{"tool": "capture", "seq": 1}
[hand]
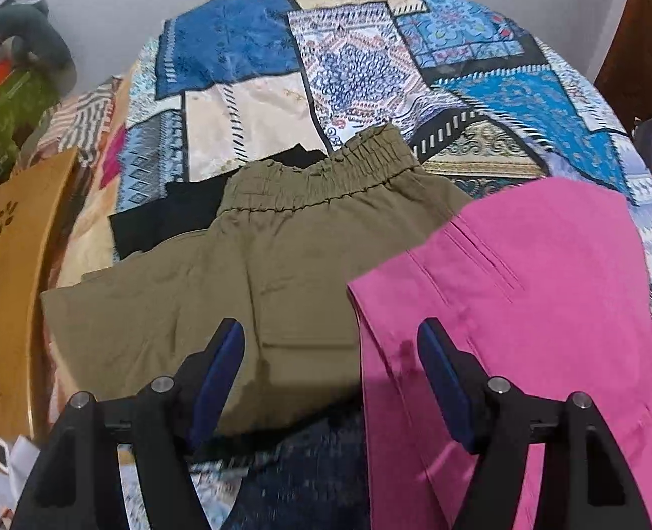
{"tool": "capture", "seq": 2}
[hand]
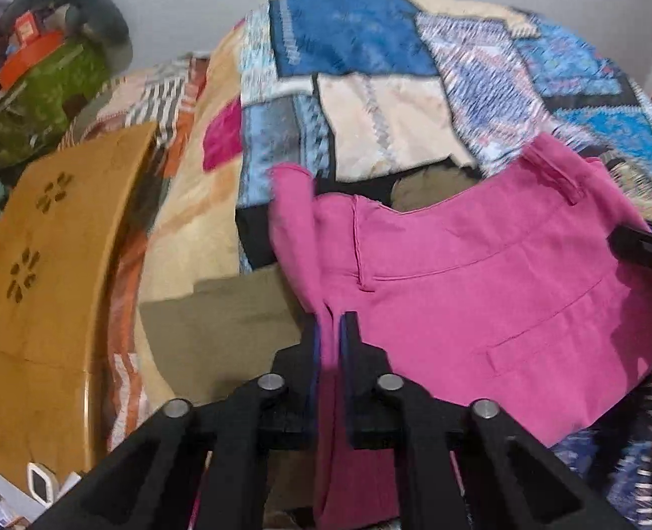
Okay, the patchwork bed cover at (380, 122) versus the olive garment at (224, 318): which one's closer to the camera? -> The olive garment is nearer the lens.
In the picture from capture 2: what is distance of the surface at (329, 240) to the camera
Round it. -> Roughly 15 centimetres.
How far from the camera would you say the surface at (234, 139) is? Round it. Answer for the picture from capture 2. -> Close to 27 centimetres.
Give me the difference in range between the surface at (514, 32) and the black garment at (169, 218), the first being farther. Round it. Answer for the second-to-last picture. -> By about 7 centimetres.
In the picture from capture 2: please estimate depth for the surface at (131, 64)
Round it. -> About 92 centimetres.
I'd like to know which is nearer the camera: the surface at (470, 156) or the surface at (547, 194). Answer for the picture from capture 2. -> The surface at (547, 194) is in front.
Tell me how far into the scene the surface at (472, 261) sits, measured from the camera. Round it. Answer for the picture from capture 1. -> 16 centimetres from the camera.
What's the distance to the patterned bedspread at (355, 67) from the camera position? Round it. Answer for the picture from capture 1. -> Its depth is about 36 centimetres.
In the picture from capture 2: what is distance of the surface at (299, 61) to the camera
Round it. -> Close to 30 centimetres.
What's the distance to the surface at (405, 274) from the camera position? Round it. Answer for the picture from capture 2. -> Its depth is about 15 centimetres.
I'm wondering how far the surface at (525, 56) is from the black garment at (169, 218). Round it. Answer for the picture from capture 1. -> approx 54 centimetres
